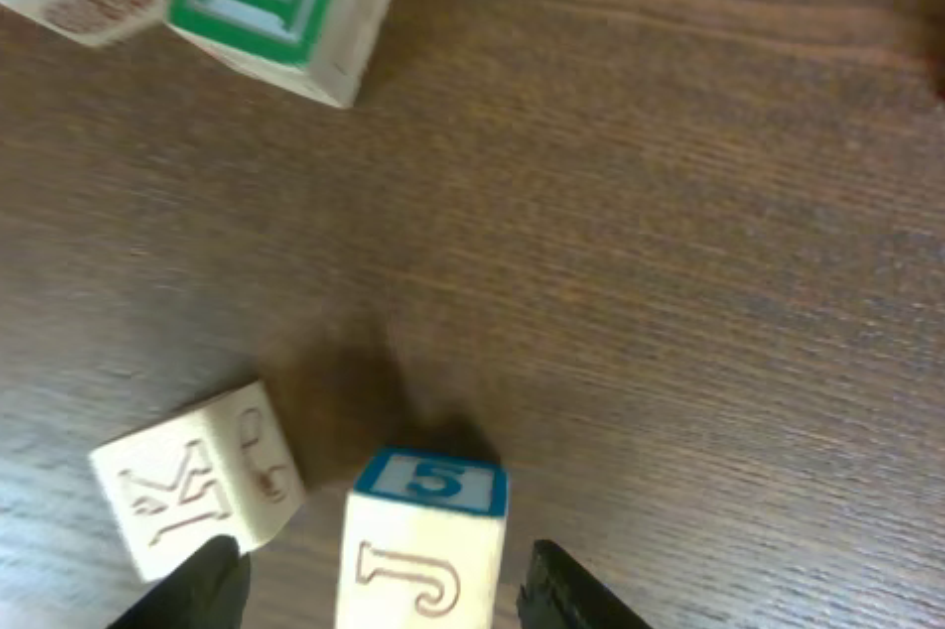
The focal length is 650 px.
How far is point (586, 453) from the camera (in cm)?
14.2
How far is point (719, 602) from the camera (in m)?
0.140
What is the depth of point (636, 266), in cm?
13.5
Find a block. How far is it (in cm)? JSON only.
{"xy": [427, 504], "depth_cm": 11.9}
